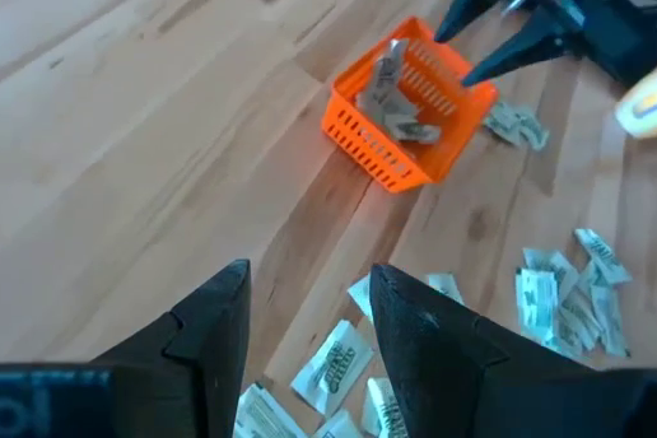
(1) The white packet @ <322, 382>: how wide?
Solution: 3.4 centimeters
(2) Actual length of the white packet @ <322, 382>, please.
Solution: 6.0 centimeters
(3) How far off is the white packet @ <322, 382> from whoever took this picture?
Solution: 27.9 centimeters
